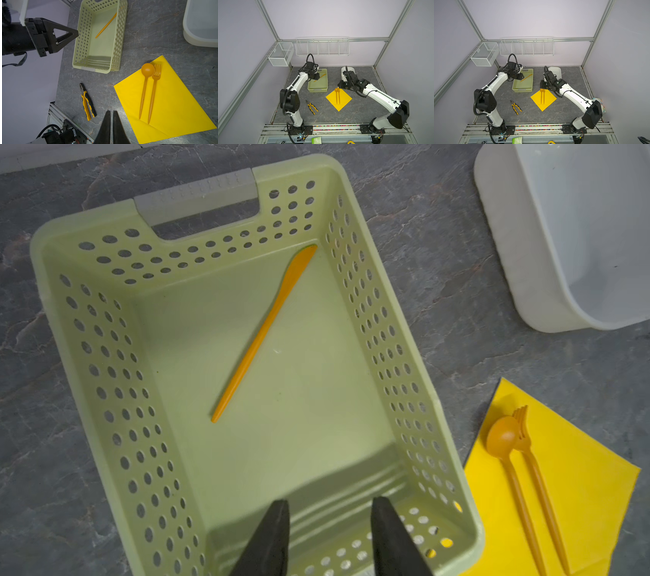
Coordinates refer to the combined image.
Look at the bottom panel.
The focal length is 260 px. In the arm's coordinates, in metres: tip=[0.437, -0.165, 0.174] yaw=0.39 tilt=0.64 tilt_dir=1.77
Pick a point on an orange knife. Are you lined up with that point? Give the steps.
Orange knife: at (263, 333)
Spot straight below the gripper: (300, 453)
Error right in the image ≈ -0.037 m
Error up in the image ≈ 0.106 m
Image right, in the arm's axes = (cos(yaw), sin(yaw)) = (cos(0.39), sin(0.39)) = (0.925, 0.380)
Image up, in the arm's axes = (-sin(yaw), cos(yaw)) = (-0.380, 0.925)
Move = error right × image right + error up × image up = -0.037 × (0.925, 0.380) + 0.106 × (-0.380, 0.925) = (-0.075, 0.084) m
Goal = tip + move = (0.437, -0.165) + (-0.075, 0.084) = (0.362, -0.081) m
Distance to move = √((-0.075)² + 0.084²) = 0.113 m
Lined up (within 0.02 m)? 0.113 ≥ 0.02, so no
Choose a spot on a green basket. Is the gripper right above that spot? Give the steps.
Green basket: at (114, 381)
Spot straight below the gripper: (300, 453)
Error right in the image ≈ -0.135 m
Error up in the image ≈ 0.056 m
Image right, in the arm's axes = (cos(yaw), sin(yaw)) = (cos(0.39), sin(0.39)) = (0.925, 0.380)
Image up, in the arm's axes = (-sin(yaw), cos(yaw)) = (-0.380, 0.925)
Move = error right × image right + error up × image up = -0.135 × (0.925, 0.380) + 0.056 × (-0.380, 0.925) = (-0.146, 0.001) m
Goal = tip + move = (0.437, -0.165) + (-0.146, 0.001) = (0.291, -0.164) m
Distance to move = √((-0.146)² + 0.001²) = 0.146 m
Lined up (within 0.02 m)? 0.146 ≥ 0.02, so no
